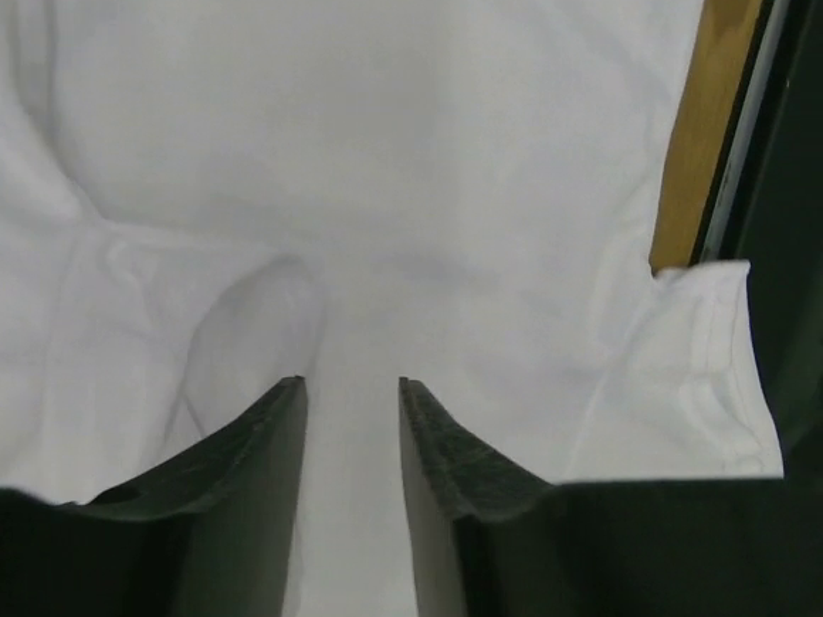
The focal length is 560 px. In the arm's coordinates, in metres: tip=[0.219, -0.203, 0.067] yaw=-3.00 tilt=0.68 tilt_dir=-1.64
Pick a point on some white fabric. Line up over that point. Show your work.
White fabric: at (449, 142)
Going straight down, the gripper lands at: (331, 336)
Offset right in the image ≈ 0.043 m
Offset up in the image ≈ 0.069 m
Image right, in the arm's axes = (cos(yaw), sin(yaw)) = (cos(-3.00), sin(-3.00)) = (-0.990, -0.141)
Image up, in the arm's axes = (-sin(yaw), cos(yaw)) = (0.141, -0.990)
Move = offset right · image right + offset up · image up = 0.043 · (-0.990, -0.141) + 0.069 · (0.141, -0.990) = (-0.033, -0.074) m
New position = tip + move = (0.219, -0.203) + (-0.033, -0.074) = (0.186, -0.277) m
Distance to move = √((-0.033)² + (-0.074)²) = 0.081 m
Lined up before the move (within 0.02 m)? 0.081 ≥ 0.02, so no
